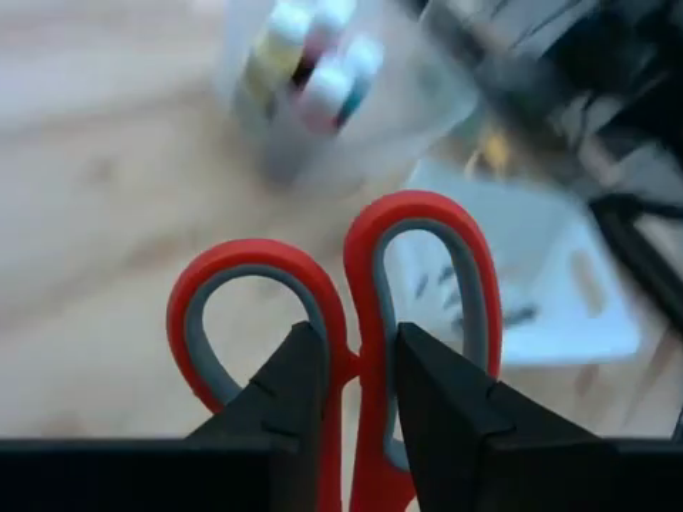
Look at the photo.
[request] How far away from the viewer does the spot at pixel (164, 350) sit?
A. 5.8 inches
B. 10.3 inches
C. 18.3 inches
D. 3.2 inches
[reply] B
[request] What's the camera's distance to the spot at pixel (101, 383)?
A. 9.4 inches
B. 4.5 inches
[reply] A
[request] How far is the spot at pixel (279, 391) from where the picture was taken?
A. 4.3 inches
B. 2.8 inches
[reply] B
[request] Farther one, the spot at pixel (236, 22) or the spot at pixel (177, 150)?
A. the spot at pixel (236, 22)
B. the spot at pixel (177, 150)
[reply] A
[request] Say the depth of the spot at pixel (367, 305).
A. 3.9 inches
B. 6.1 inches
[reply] A
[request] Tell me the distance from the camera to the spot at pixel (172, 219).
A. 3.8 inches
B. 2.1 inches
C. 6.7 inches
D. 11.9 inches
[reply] D
